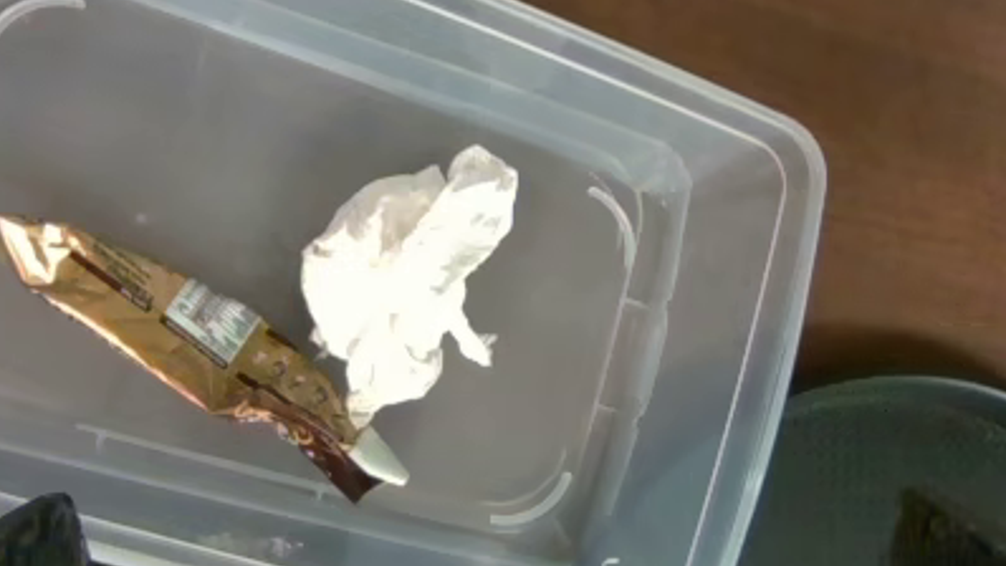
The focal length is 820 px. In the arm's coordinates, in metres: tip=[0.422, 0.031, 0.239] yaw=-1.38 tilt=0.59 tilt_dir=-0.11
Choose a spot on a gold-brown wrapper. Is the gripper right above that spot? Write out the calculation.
Gold-brown wrapper: at (190, 332)
Going straight down, the gripper lands at: (371, 394)
Gap right in the picture ≈ -0.066 m
Gap up in the picture ≈ 0.022 m
Picture right, in the arm's axes = (cos(yaw), sin(yaw)) = (cos(-1.38), sin(-1.38)) = (0.190, -0.982)
Picture up, in the arm's axes = (-sin(yaw), cos(yaw)) = (0.982, 0.190)
Move = gap right × picture right + gap up × picture up = -0.066 × (0.190, -0.982) + 0.022 × (0.982, 0.190) = (0.009, 0.069) m
Target = tip + move = (0.422, 0.031) + (0.009, 0.069) = (0.431, 0.100) m
Distance to move = √(0.009² + 0.069²) = 0.070 m
Lined up (within 0.02 m)? 0.070 ≥ 0.02, so no
